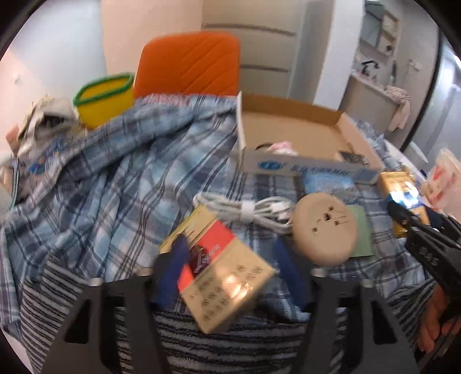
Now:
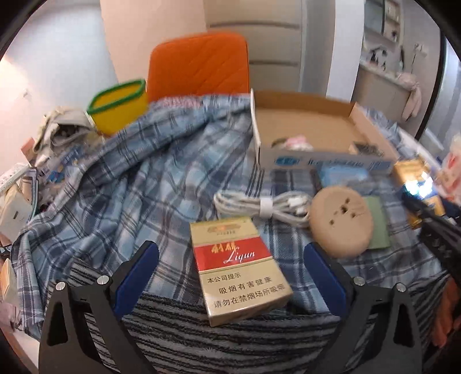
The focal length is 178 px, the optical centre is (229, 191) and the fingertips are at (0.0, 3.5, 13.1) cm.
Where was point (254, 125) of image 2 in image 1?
[240, 128]
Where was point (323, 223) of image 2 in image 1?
[305, 230]
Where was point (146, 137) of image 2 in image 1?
[129, 133]
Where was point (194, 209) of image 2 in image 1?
[172, 210]
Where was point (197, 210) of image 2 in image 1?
[175, 211]
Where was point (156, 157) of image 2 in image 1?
[137, 154]
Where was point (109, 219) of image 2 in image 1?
[85, 216]
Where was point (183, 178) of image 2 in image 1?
[163, 177]
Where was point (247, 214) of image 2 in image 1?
[227, 218]
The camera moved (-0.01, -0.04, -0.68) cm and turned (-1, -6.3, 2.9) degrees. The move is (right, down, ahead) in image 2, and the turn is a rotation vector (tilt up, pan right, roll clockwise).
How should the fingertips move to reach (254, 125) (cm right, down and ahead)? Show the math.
In image 1: (240, 128)
Lens distortion: small
Corrected for the turn = (240, 128) rotated by (1, 6.3, -2.9) degrees = (257, 123)
Disparity in x = 257 - 254 = 3 px, too small to triangulate
Estimated depth ≈ 22.5 cm
Right of the camera ≈ 3.4 cm
Down from the camera ≈ -8.9 cm
Offset = (right, down, depth) - fingertips = (3.4, -8.9, 22.5) - (0.0, 3.5, 13.1) = (3.4, -12.4, 9.4) cm
Is that point where the fingertips would close? no
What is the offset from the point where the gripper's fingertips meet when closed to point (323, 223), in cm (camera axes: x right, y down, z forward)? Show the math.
In image 1: (305, 230)
Lens distortion: too large to triangulate
Estimated depth ≈ 15.1 cm
Right of the camera ≈ 8.9 cm
Down from the camera ≈ 3.0 cm
Offset = (right, down, depth) - fingertips = (8.9, 3.0, 15.1) - (0.0, 3.5, 13.1) = (8.9, -0.5, 2.0) cm
Is that point where the fingertips would close? no
